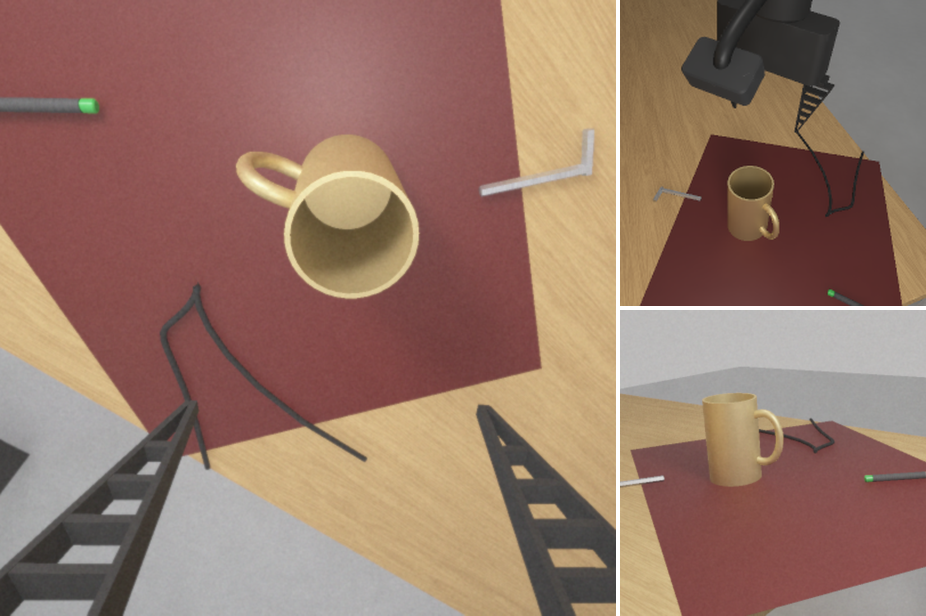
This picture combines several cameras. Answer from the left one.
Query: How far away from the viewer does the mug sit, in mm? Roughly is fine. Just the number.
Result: 346
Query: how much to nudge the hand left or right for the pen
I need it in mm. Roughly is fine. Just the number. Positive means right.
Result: -205
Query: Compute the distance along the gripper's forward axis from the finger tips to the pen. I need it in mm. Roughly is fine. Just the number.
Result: 220
